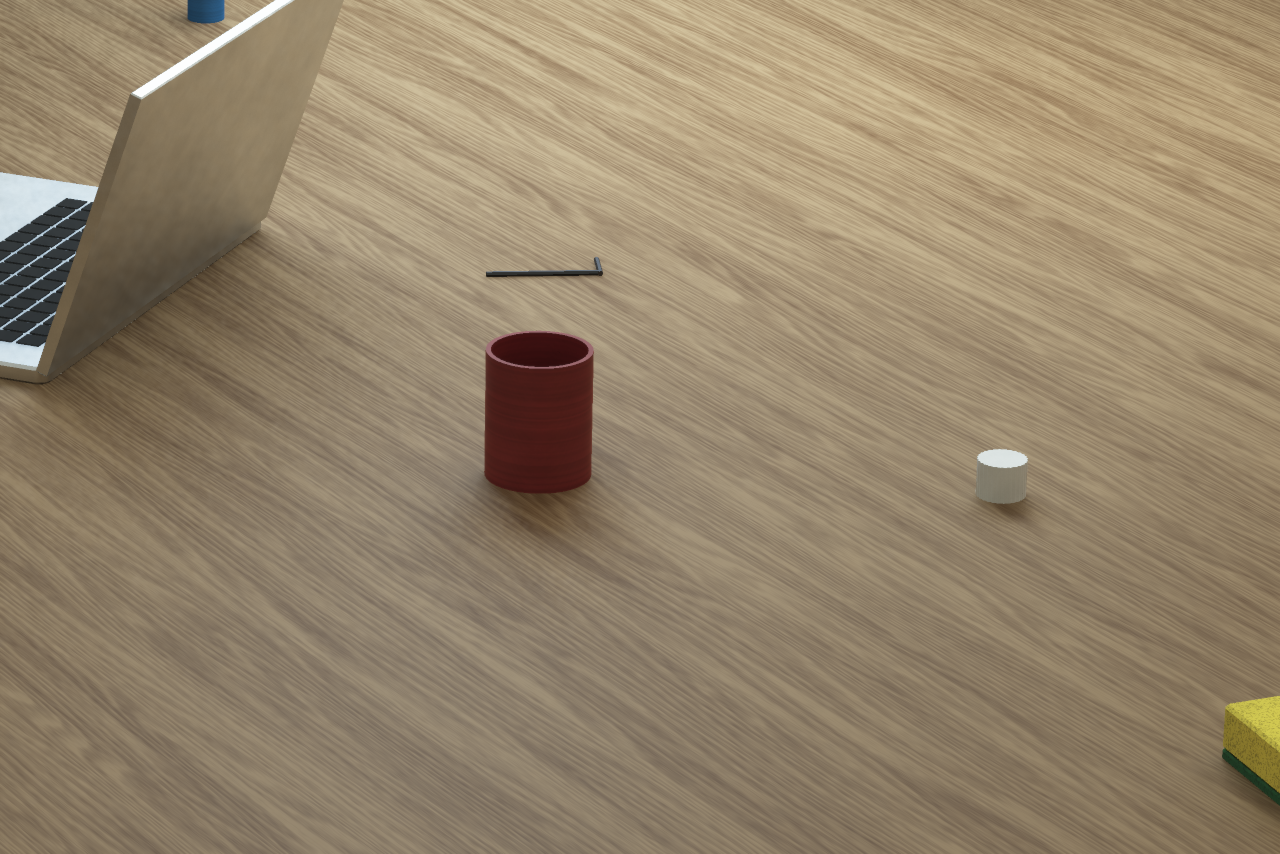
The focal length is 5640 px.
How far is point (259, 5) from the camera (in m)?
4.305
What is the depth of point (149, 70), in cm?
415.0
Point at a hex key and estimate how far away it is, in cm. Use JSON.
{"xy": [549, 272], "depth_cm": 375.3}
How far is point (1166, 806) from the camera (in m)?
3.003
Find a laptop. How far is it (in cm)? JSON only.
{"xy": [157, 191], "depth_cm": 357.0}
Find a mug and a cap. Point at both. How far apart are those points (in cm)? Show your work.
Mug: pixel (538, 412), depth ≈ 337.7 cm
Cap: pixel (1001, 476), depth ≈ 339.1 cm
Difference in the image plane ≈ 28.1 cm
Depth difference = 339.1 - 337.7 = 1.4 cm
Straight-line distance = √(difference in the image plane² + depth difference²) = √(28.1² + 1.4²) = 28.1 cm
